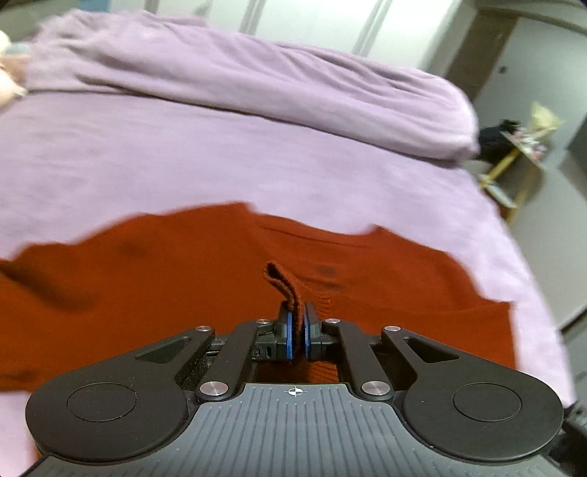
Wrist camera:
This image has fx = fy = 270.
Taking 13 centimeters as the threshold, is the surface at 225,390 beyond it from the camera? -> No
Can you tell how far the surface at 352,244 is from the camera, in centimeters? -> 32 centimeters, roughly.
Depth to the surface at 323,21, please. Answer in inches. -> That's 54 inches.
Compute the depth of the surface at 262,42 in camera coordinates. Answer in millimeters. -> 612 millimeters from the camera.
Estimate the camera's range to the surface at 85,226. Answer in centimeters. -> It's about 23 centimeters away.
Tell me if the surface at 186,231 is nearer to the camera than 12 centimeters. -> No
